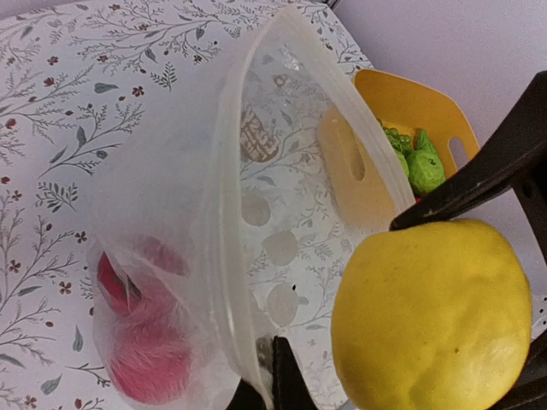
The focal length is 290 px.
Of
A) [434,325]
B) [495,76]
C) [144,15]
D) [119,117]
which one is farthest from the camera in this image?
[495,76]

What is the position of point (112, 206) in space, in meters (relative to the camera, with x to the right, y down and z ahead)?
(-0.157, 0.005, 0.260)

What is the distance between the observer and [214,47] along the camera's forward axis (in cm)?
40.4

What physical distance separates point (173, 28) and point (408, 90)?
1.272 ft

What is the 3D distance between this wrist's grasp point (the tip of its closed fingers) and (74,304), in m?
0.241

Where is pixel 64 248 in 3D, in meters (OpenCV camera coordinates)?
(-0.208, 0.048, 0.241)

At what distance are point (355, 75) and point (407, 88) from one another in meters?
0.122

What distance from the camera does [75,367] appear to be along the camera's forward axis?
0.681 ft

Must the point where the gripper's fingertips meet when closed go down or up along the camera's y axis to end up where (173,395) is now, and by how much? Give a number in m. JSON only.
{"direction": "down", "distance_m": 0.120}

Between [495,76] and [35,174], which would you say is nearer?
[35,174]

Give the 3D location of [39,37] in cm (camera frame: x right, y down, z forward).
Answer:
(-33.8, -24.0, 28.6)

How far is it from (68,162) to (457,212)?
1.123 feet

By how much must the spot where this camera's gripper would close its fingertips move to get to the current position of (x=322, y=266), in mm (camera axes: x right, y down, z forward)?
(65, 31, 263)

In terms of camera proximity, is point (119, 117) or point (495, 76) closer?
point (119, 117)

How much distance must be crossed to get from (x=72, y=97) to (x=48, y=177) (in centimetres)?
10.8

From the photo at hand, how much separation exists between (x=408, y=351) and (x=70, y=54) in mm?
461

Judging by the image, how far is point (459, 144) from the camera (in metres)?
0.475

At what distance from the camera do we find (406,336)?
0.063 m

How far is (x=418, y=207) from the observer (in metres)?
0.084

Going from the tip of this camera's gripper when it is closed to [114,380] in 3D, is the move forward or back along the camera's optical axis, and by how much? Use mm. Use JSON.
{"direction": "forward", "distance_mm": 119}

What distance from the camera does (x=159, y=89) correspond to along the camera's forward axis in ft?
1.124

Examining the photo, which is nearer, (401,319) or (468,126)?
(401,319)

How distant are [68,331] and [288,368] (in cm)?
26.2

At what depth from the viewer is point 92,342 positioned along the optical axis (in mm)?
224

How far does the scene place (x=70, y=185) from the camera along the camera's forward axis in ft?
0.859

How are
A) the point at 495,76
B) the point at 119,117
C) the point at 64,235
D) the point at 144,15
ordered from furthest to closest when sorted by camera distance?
the point at 495,76 → the point at 144,15 → the point at 119,117 → the point at 64,235

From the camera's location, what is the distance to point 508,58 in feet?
1.211
